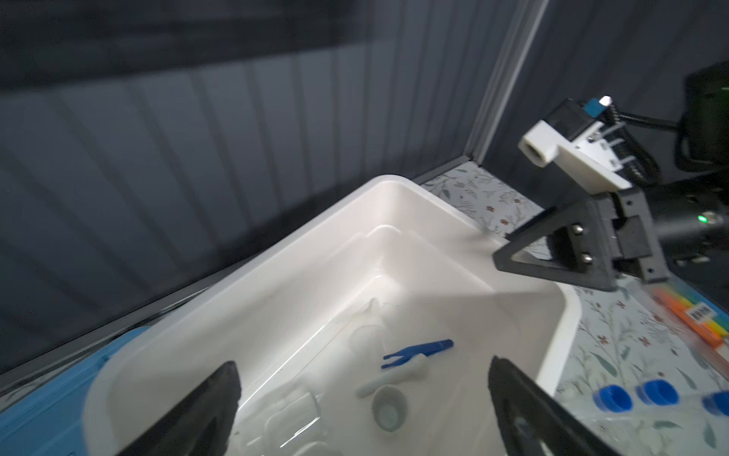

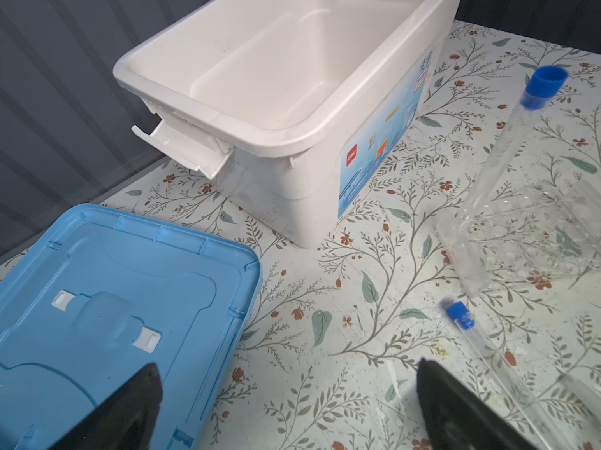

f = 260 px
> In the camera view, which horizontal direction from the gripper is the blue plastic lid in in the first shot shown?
Right.
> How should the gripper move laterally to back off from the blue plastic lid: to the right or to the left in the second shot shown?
Left.
